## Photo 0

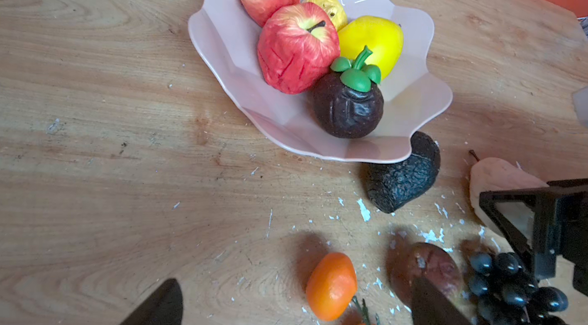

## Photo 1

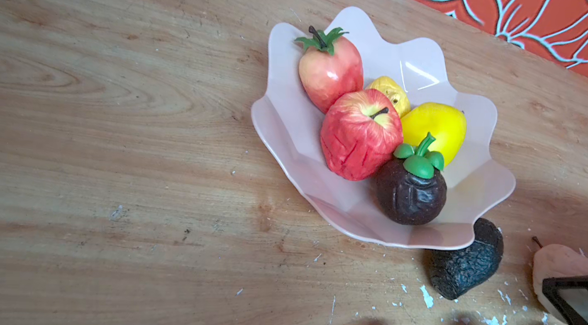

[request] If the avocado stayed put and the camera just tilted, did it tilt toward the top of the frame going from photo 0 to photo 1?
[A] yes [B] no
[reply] A
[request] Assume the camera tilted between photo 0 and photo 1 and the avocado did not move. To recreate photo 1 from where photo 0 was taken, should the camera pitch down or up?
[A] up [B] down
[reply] A
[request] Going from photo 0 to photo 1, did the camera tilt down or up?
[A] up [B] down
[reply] A
